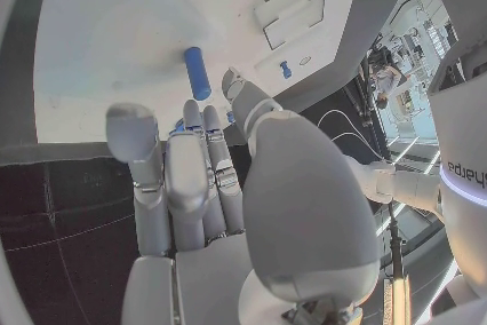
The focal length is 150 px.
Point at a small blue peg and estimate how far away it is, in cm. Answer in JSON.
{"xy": [197, 73], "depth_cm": 11.7}
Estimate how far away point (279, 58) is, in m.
0.215
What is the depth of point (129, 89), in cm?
12.7
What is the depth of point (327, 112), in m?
0.709
